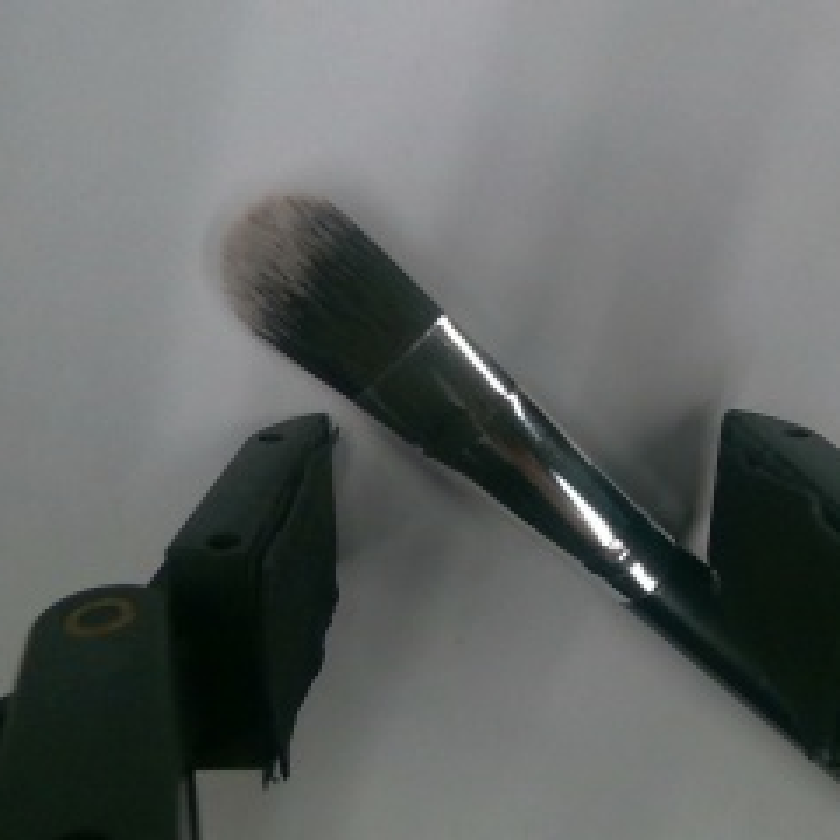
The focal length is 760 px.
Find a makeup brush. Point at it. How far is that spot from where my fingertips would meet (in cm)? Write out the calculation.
Where the fingertips would meet: at (516, 478), depth ~ 11.2 cm
Makeup brush: at (320, 292), depth ~ 9.1 cm
Forward = object depth - fingertip depth = 9.1 - 11.2 = -2.1 cm
Right of the fingertips ~ -2.5 cm
Down from the fingertips ~ -2.4 cm
Distance = sqrt(forward**2 + right**2 + down**2) = sqrt((-2.1)**2 + (-2.5)**2 + (-2.4)**2) = 4.1 cm
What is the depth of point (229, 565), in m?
0.062
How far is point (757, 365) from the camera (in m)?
0.103
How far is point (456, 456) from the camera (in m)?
0.096
